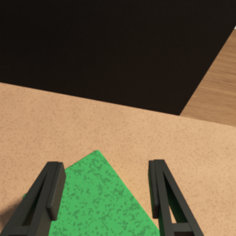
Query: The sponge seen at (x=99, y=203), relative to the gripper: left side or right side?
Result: I'm going with left.
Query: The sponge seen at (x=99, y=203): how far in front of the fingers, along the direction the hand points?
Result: Close to 4.1 centimetres.
